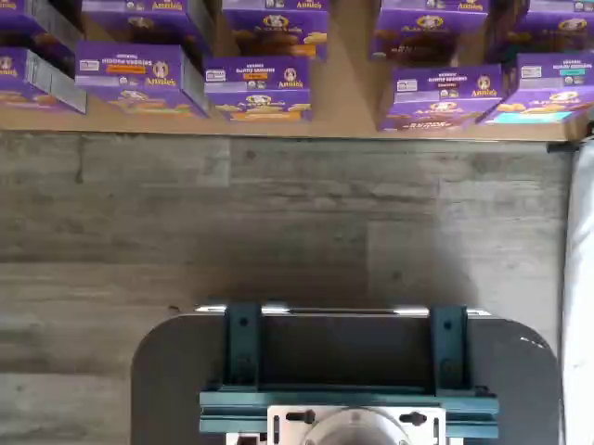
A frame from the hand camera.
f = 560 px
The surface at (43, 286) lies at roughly 97.3 cm from the camera.
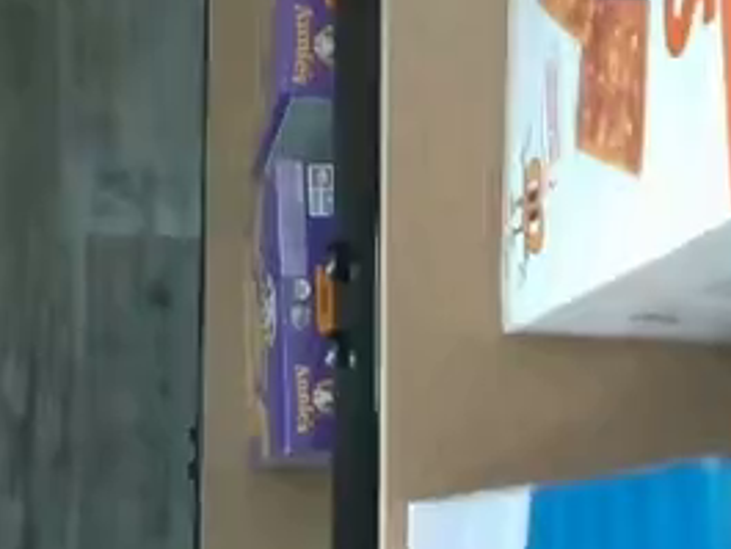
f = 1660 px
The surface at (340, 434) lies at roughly 36.9 cm from the camera.
